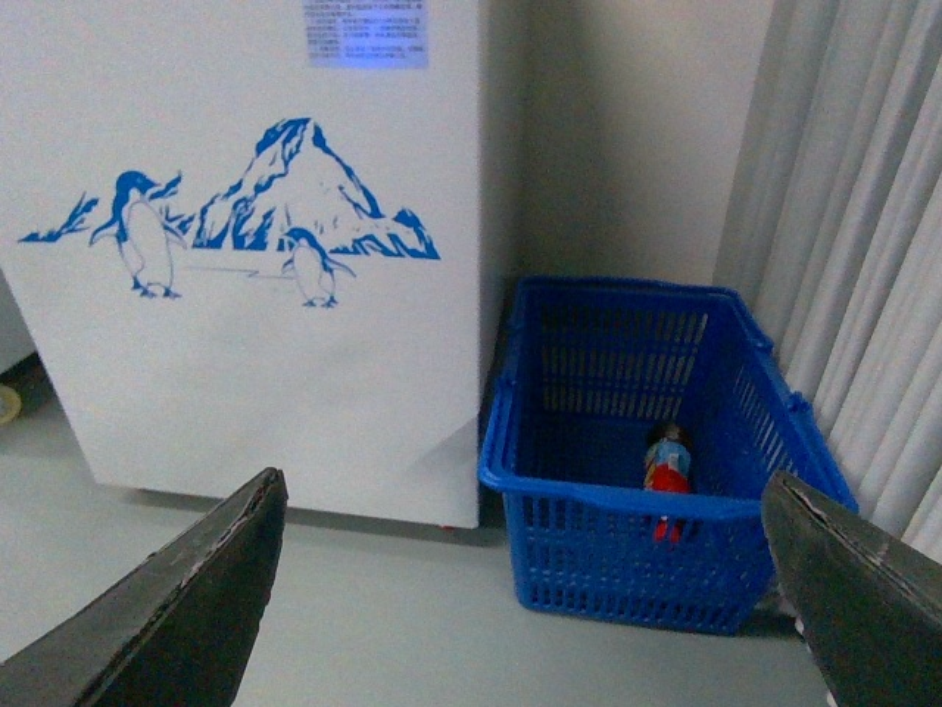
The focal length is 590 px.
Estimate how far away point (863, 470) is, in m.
0.537
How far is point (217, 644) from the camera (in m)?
0.079
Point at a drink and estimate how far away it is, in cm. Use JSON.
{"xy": [667, 469], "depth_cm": 78.7}
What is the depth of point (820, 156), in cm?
61.7
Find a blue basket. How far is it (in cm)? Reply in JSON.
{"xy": [649, 591], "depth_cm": 64.1}
